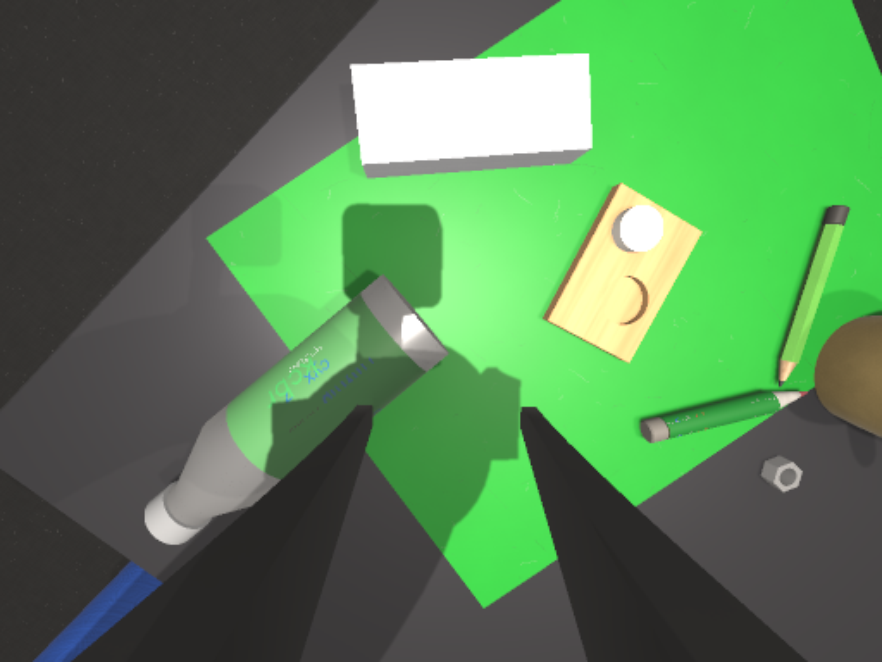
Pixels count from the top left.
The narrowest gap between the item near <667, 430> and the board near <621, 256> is 42 mm.
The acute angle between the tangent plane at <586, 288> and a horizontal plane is 0 degrees.
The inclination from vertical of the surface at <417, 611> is 90 degrees.
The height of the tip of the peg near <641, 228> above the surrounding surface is 9 mm.
